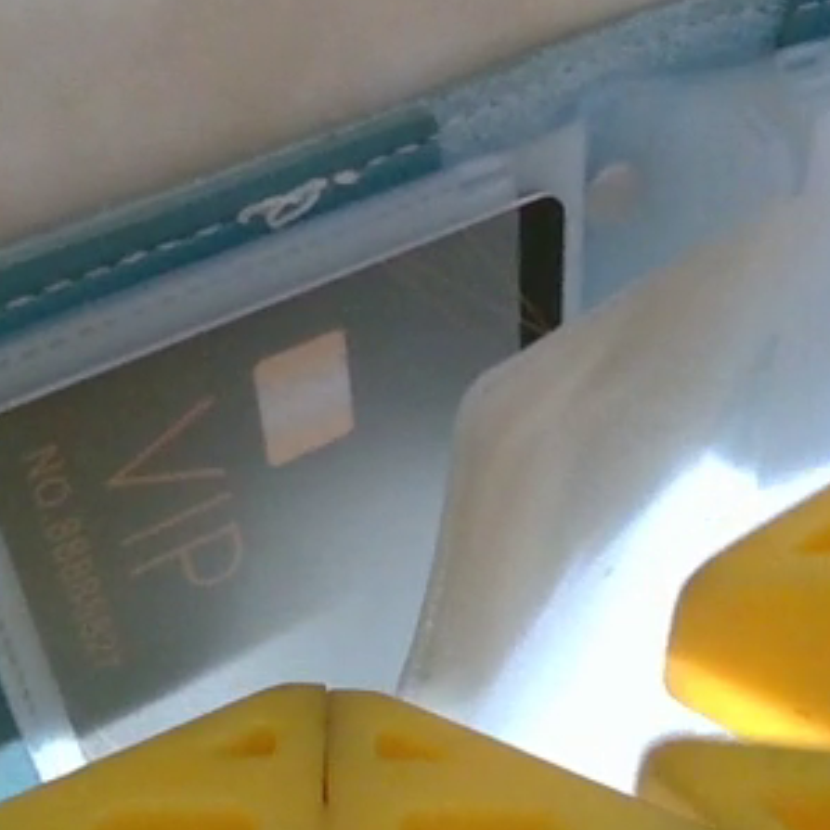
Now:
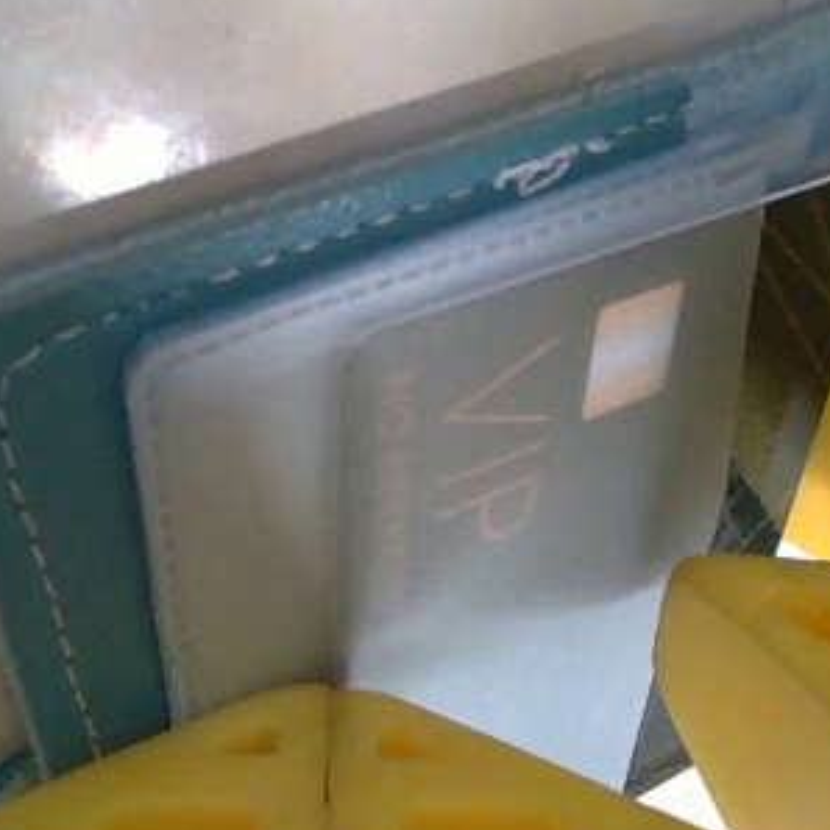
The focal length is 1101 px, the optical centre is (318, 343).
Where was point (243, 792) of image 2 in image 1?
on the gripper
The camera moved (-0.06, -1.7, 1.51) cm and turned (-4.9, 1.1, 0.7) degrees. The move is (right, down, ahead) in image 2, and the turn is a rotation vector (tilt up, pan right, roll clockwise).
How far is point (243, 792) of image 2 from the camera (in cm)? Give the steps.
Match in image 1: it moves with the camera, so can't triangulate
Depth by eye ≈ 7.3 cm
